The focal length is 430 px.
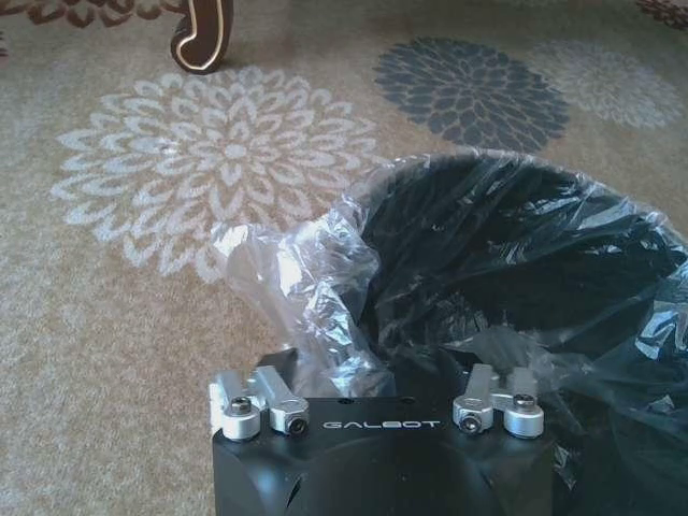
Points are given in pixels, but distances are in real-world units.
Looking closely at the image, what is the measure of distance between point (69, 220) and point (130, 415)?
254 mm

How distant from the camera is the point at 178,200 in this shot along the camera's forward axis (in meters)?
0.537

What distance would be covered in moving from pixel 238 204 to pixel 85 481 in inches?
13.11

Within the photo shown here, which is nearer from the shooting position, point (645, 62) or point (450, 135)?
point (450, 135)

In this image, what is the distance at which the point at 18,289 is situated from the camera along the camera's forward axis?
0.435 metres

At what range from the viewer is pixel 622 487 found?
262 mm

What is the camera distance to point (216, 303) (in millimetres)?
461

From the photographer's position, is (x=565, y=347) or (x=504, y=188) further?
(x=565, y=347)

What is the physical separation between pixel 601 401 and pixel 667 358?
0.062 m

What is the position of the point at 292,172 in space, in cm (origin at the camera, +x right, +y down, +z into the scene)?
(-7.6, -12.9, 59.7)

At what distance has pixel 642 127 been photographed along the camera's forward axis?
0.817 metres

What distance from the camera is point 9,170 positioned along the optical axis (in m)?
0.523

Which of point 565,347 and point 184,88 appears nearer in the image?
point 565,347

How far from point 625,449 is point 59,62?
0.860 meters

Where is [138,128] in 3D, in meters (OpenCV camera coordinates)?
(-0.298, -0.194, 0.602)

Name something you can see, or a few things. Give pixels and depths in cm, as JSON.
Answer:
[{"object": "curved table leg", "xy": [203, 32], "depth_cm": 65.3}]

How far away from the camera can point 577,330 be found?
0.983 feet

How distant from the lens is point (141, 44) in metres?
0.725
